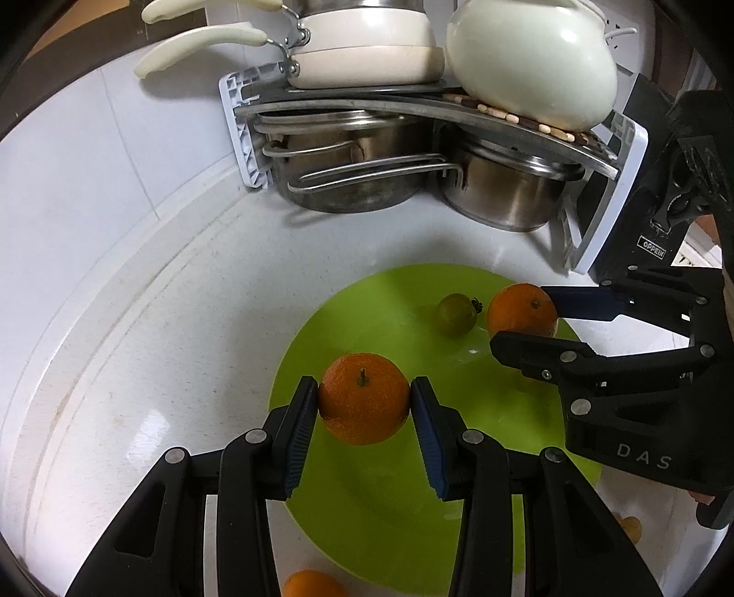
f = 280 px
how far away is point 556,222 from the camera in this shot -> ~11.3 inches.
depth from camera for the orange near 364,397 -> ~4.0 inches.
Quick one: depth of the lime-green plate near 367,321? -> ~7.6 inches.
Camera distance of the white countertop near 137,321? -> ~8.6 inches.
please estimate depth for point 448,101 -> ~7.1 inches.
